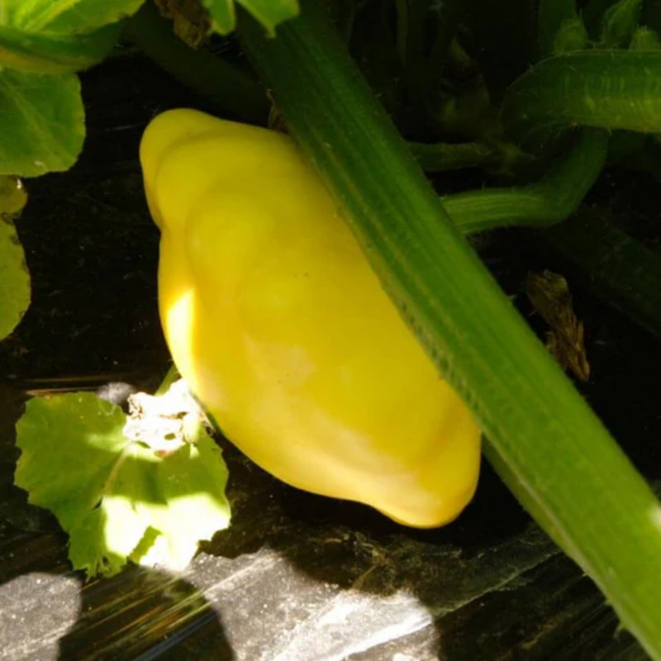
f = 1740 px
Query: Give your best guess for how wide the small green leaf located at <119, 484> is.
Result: Approximately 0.063 meters.
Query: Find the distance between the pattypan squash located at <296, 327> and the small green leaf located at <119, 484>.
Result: Approximately 0.083 meters.
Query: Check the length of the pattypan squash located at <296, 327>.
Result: Approximately 0.129 meters.
